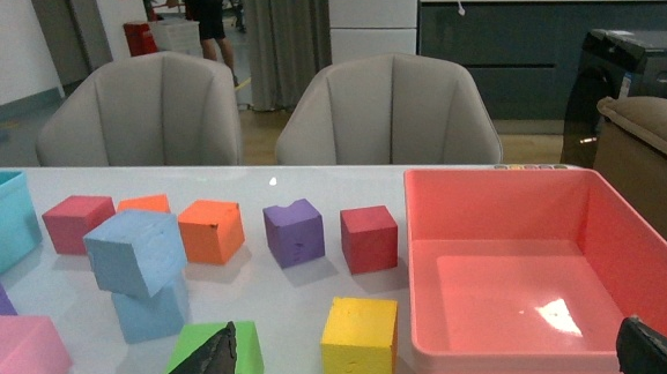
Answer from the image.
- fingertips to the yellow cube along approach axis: 21.8 cm
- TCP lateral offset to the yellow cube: left: 1.7 cm
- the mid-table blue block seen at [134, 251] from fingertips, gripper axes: left: 21.7 cm, down: 14.8 cm, forward: 26.4 cm
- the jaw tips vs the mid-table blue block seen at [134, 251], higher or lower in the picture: lower
